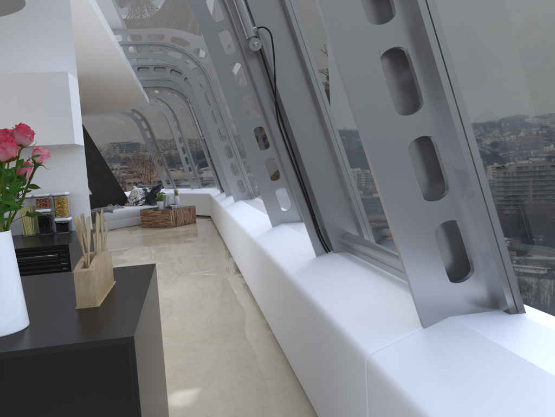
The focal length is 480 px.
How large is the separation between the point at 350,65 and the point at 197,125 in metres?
9.34

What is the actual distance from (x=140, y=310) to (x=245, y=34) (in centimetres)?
173

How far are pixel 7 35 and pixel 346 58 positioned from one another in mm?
3240

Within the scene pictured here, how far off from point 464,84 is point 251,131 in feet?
9.91

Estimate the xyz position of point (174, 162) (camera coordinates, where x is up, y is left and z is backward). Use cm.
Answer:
(133, 301, -1401)

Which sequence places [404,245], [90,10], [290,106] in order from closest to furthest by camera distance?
1. [404,245]
2. [290,106]
3. [90,10]

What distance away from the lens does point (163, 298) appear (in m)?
4.88

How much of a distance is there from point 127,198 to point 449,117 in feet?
41.1

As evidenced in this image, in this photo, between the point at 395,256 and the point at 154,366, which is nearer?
the point at 154,366

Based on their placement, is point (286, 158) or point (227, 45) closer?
point (286, 158)

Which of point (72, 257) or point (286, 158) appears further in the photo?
point (72, 257)

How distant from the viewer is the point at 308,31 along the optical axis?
2.55 m

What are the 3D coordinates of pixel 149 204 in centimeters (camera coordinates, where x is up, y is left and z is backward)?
(10, 318, -1198)

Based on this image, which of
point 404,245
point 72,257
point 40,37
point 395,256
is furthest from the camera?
point 40,37

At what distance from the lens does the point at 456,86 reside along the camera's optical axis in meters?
1.48

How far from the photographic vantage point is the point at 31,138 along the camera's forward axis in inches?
52.5

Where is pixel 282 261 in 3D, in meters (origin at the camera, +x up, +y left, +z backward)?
(-0.35, -0.03, -3.15)

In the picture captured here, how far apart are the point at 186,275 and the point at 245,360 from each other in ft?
9.26

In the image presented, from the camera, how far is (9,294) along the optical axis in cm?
135

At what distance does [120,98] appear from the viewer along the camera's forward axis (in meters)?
10.4

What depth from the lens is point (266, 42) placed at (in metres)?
2.70

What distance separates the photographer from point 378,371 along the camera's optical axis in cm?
150

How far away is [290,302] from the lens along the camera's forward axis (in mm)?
2800
